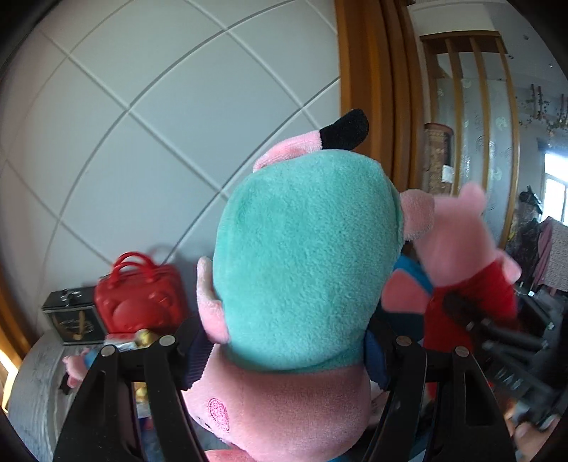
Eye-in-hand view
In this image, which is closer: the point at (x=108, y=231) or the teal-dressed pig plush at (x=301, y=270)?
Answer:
teal-dressed pig plush at (x=301, y=270)
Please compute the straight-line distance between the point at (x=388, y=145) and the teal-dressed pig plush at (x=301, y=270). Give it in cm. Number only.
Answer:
94.5
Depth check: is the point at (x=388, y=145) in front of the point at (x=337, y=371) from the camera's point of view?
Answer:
No
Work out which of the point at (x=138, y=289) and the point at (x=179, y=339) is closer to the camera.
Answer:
point at (x=179, y=339)
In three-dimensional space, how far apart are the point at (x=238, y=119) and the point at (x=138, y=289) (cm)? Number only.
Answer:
61.5
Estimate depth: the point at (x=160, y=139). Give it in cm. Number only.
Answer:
55.2
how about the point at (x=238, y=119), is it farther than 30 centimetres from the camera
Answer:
Yes
